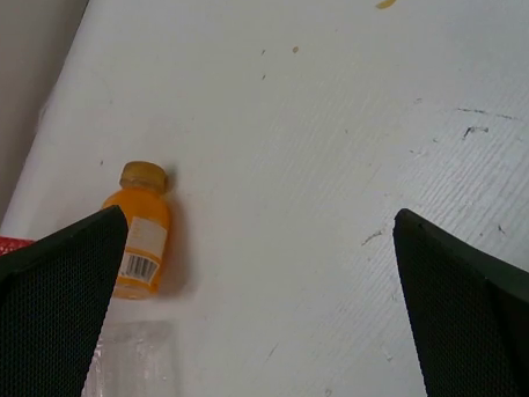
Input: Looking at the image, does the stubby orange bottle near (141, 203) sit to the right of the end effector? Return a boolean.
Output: False
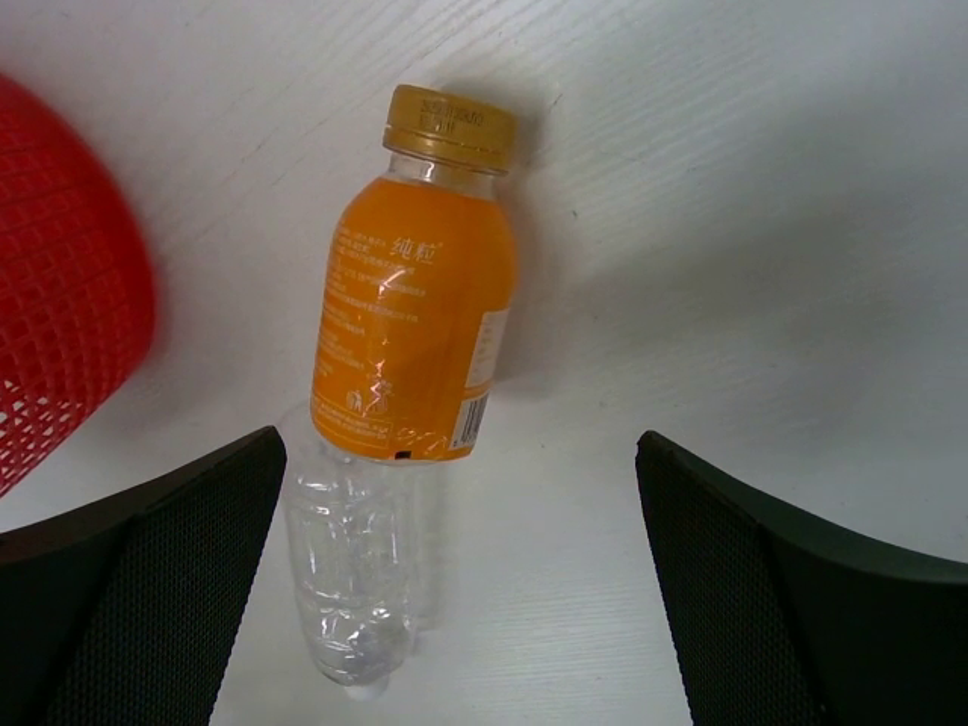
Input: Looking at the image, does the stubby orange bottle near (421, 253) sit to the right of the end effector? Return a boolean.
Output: False
